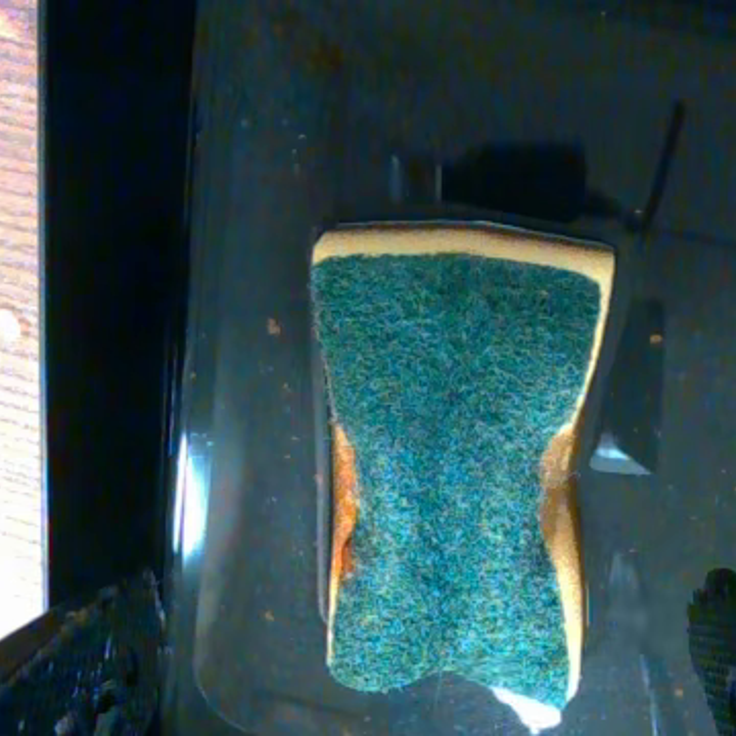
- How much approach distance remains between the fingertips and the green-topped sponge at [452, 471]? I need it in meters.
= 0.030
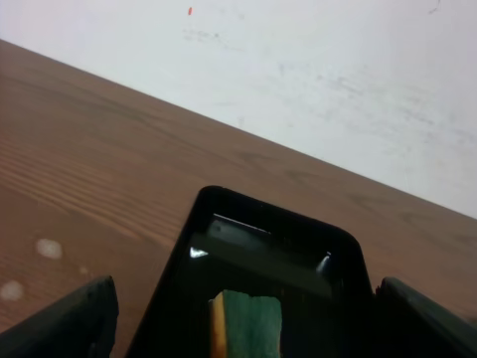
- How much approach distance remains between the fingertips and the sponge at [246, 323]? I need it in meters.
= 0.099
